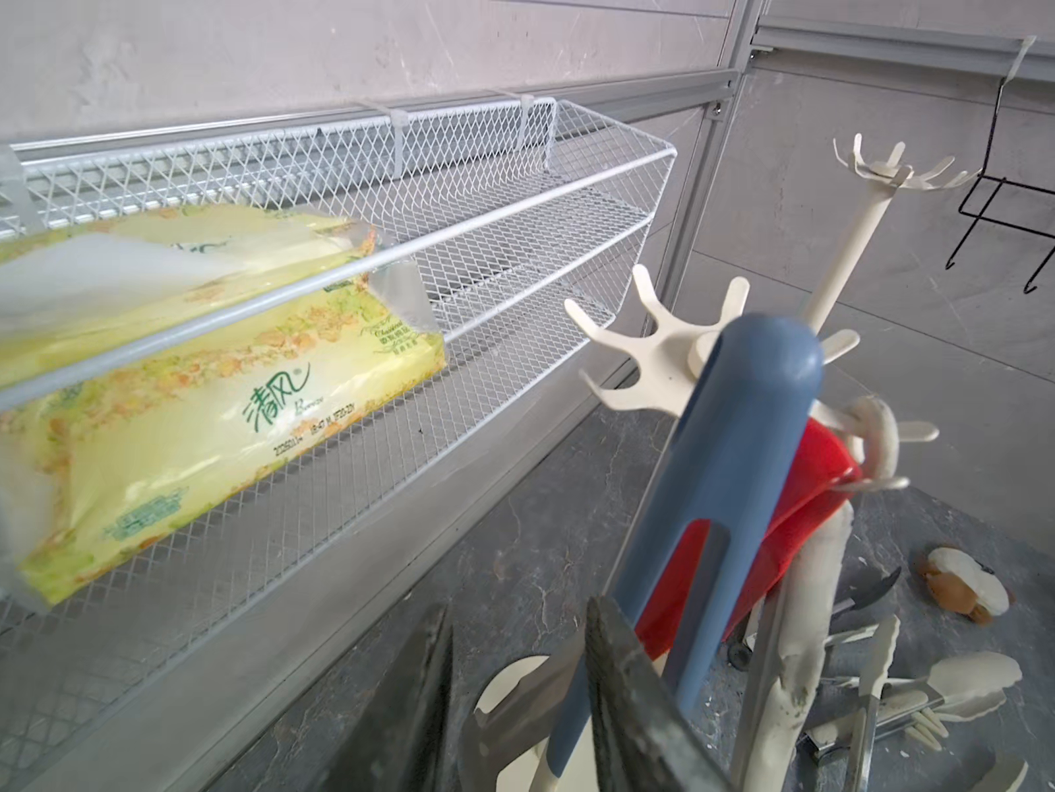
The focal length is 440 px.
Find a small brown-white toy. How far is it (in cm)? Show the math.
Location: (966, 587)
Edge pixels: (948, 610), (980, 563)
Size in pixels = √((980 − 948)² + (610 − 563)²) = 57 px
Real size ≈ 6.7 cm
Distance = focal length × real size / size in pixels = 440 × 6.7 / 57 = 51.7 cm
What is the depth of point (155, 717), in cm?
31.4
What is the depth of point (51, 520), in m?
0.095
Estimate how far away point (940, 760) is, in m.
0.404
